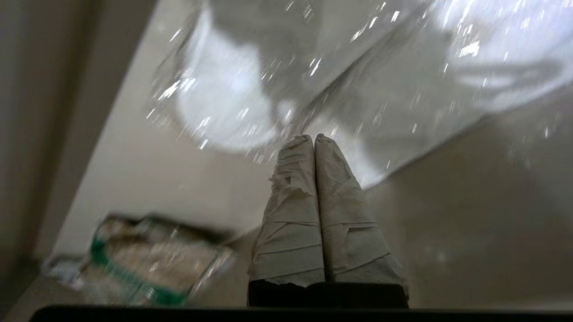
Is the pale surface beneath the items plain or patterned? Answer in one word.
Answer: Plain
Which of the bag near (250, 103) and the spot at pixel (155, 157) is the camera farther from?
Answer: The spot at pixel (155, 157)
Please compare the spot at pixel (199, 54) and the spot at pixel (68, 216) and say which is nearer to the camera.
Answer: The spot at pixel (199, 54)
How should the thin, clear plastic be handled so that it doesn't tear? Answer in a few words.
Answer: Pinch it gently and lift slowly
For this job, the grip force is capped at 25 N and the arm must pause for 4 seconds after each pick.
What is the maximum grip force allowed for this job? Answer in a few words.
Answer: 25 N
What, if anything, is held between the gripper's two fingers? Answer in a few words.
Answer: Nothing, as far as can be seen
